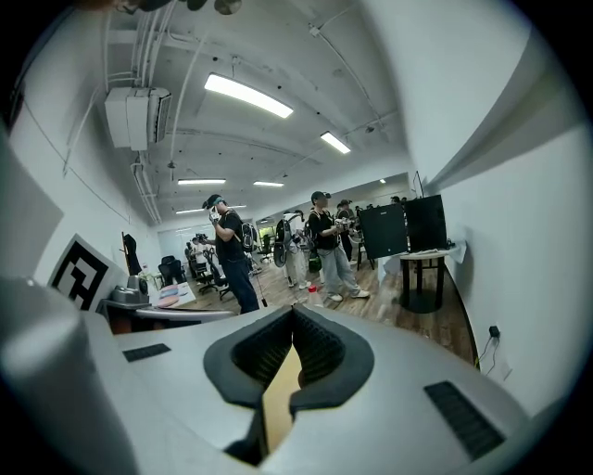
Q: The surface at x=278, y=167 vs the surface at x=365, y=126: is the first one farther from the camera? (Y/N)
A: Y.
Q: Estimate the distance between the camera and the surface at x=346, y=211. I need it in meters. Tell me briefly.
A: It's roughly 2.98 metres from the lens.
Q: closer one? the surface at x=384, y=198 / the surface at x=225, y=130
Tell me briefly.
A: the surface at x=225, y=130
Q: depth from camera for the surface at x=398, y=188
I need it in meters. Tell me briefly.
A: That's 3.48 metres.
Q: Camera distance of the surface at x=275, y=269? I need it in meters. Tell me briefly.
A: Estimated at 4.23 metres.
